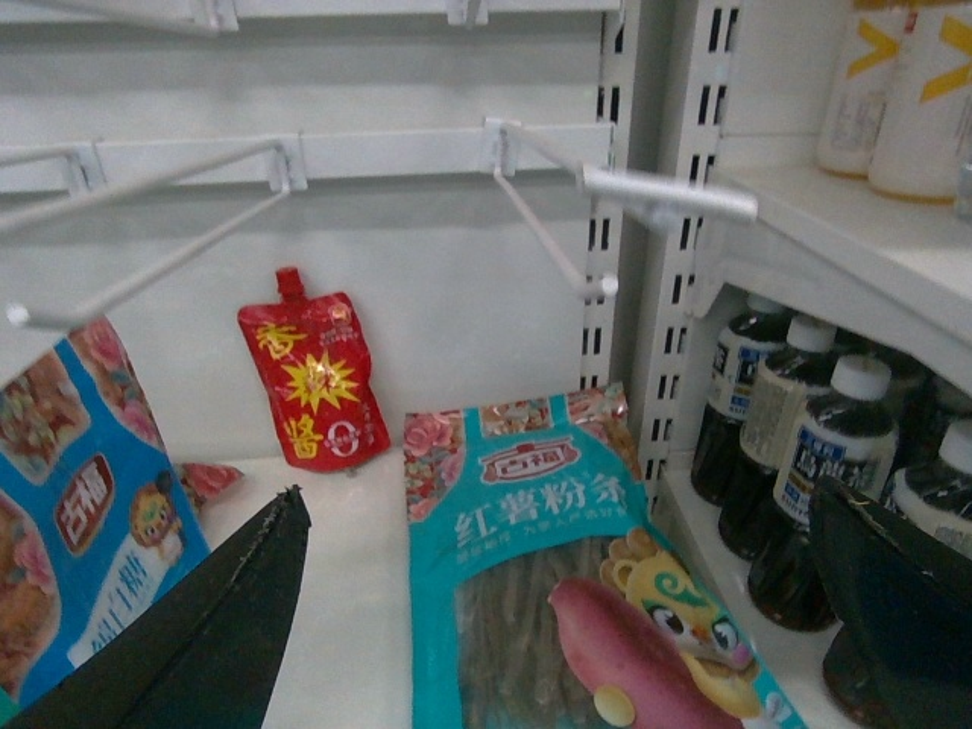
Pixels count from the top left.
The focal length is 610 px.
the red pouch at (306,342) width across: 3.5 inches
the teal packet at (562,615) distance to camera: 13.3 inches
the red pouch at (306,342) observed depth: 19.3 inches
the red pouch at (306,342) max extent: 6.8 inches
